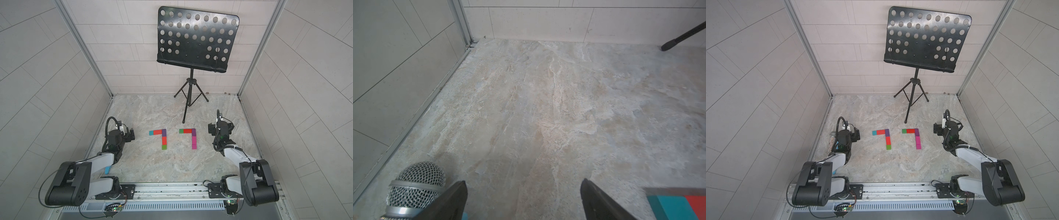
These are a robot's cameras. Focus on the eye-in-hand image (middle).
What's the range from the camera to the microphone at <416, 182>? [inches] 4.7 in
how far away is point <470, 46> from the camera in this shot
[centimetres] 40.6 cm
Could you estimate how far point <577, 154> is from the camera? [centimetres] 17.2 cm
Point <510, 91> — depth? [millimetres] 247 mm
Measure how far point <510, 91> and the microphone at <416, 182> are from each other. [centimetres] 18.3 cm
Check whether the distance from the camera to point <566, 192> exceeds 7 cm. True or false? True
